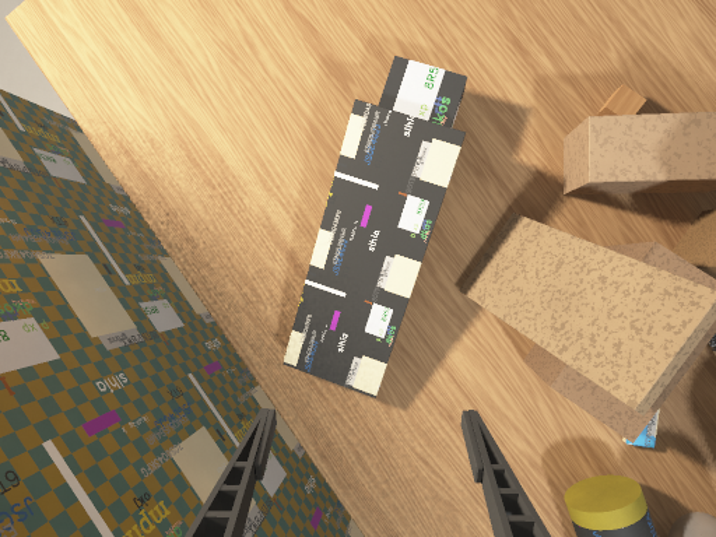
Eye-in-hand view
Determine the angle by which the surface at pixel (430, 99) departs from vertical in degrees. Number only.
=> 90
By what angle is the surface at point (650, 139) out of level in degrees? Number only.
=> 0
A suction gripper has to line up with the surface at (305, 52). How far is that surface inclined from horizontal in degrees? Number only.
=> 0
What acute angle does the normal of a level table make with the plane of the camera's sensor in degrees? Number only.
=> 83
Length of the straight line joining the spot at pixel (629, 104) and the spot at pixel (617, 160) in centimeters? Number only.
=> 8.1
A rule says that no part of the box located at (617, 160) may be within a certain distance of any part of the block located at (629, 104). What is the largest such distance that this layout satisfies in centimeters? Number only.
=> 0.7
